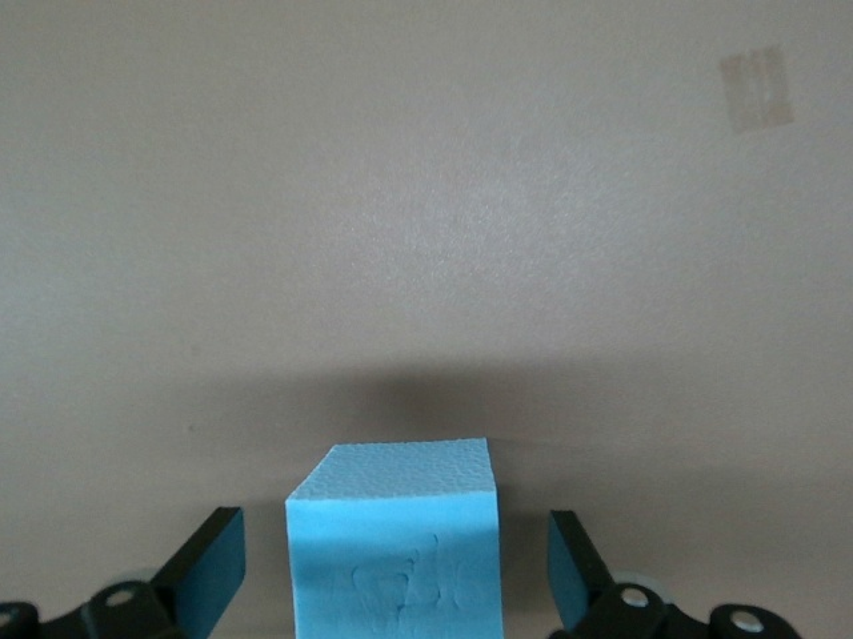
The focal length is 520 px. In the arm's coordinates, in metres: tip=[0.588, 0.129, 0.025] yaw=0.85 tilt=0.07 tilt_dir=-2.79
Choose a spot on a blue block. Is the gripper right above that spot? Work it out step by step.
Blue block: pixel (392, 522)
Spot straight below the gripper: (398, 520)
Offset right in the image ≈ 0.003 m
Offset up in the image ≈ 0.012 m
Image right, in the arm's axes = (cos(yaw), sin(yaw)) = (cos(0.85), sin(0.85)) = (0.660, 0.751)
Image up, in the arm's axes = (-sin(yaw), cos(yaw)) = (-0.751, 0.660)
Move = offset right × image right + offset up × image up = 0.003 × (0.660, 0.751) + 0.012 × (-0.751, 0.660) = (-0.007, 0.010) m
New position = tip + move = (0.588, 0.129) + (-0.007, 0.010) = (0.581, 0.139) m
Distance to move = √((-0.007)² + 0.010²) = 0.012 m
Lined up (within 0.02 m)? 0.012 < 0.02, so yes
